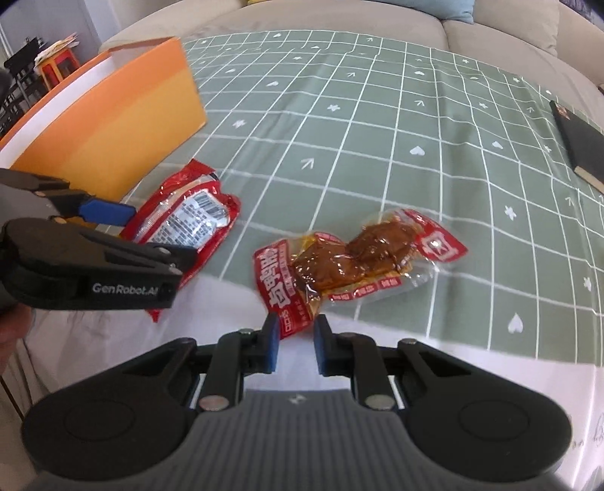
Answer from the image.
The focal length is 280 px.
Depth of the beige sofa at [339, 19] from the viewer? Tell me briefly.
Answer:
About 477 millimeters.
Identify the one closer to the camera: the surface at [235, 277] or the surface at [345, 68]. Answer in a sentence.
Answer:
It's the surface at [235, 277].
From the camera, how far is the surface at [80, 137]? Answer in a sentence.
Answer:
The camera is 174 millimeters from the surface at [80, 137].
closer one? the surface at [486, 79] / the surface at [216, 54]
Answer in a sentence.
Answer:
The nearer one is the surface at [486, 79].
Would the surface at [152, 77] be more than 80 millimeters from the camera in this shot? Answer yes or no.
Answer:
yes
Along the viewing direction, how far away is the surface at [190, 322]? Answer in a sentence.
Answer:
I'd estimate 180 millimeters.
